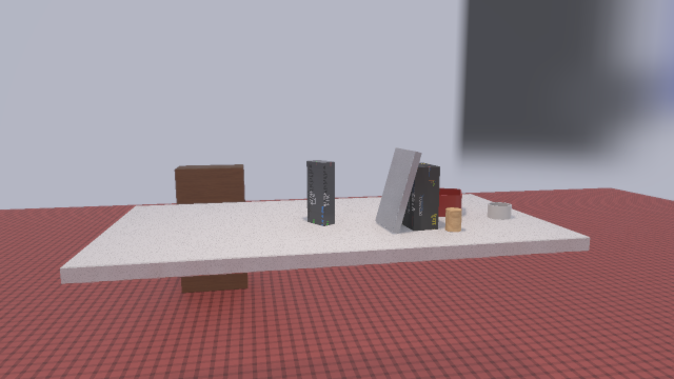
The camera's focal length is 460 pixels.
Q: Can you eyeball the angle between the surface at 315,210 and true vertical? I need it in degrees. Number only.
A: 0
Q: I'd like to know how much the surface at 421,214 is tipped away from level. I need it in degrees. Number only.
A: 90
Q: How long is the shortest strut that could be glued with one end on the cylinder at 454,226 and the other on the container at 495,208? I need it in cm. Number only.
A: 14.6
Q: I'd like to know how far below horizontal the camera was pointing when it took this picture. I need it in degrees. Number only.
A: 9
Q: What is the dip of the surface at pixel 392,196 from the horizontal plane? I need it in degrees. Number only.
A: 74
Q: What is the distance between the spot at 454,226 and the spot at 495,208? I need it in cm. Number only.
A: 17.6
